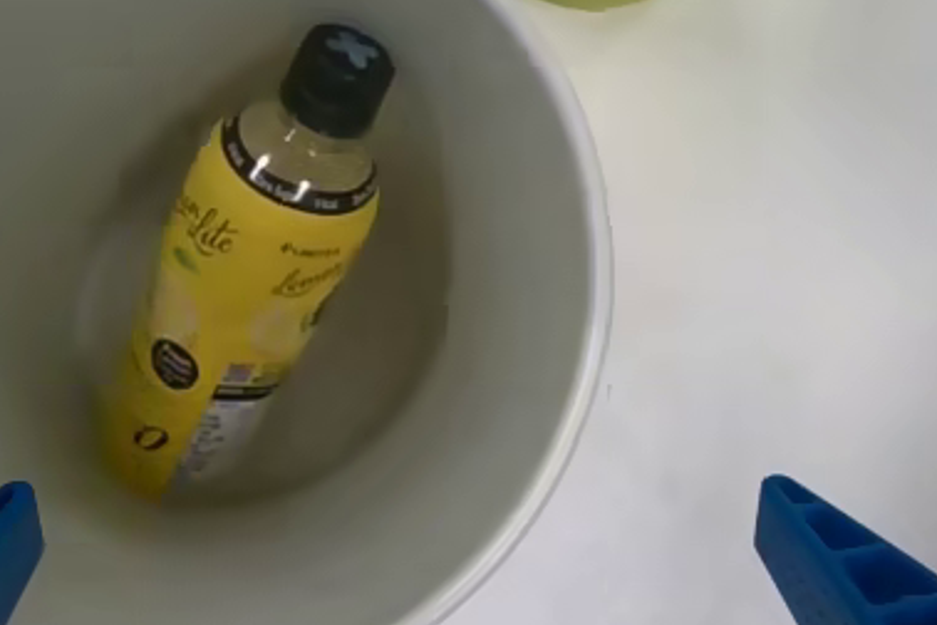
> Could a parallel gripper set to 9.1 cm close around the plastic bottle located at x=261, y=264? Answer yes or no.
Yes
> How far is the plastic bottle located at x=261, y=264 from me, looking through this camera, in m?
0.32
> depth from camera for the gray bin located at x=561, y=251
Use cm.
26
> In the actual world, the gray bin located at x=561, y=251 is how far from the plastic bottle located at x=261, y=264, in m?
0.11
